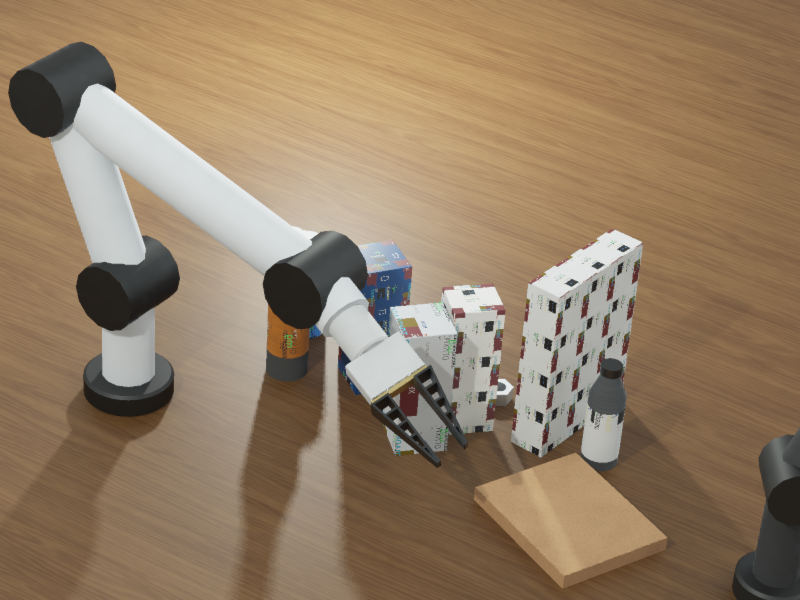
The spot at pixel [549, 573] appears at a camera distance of 2.8 m.
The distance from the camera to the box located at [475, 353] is 3.0 m.
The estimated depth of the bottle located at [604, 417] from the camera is 3.0 m.
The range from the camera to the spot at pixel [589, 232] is 3.6 m.
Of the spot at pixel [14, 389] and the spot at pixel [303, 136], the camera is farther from the spot at pixel [303, 136].
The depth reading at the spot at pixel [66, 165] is 2.9 m.
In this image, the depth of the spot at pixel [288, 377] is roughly 3.2 m.
